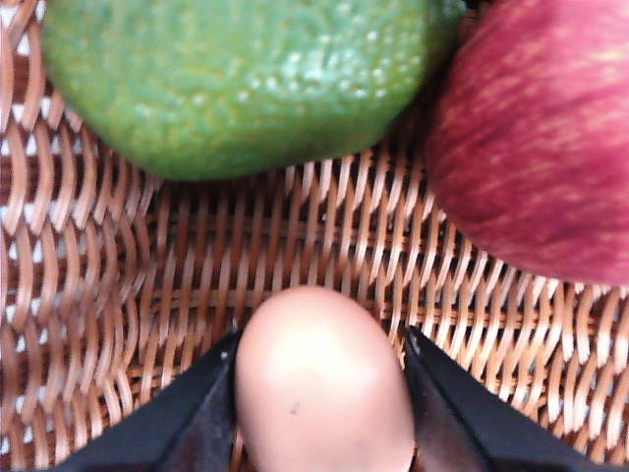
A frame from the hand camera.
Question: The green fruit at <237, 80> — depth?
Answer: Around 7.5 centimeters

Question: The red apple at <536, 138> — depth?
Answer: Around 7.2 centimeters

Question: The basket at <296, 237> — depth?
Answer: Around 13.1 centimeters

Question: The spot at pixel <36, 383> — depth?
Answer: Around 10.1 centimeters

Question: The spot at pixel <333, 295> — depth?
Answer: Around 10.9 centimeters

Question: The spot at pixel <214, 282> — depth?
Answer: Around 13.3 centimeters

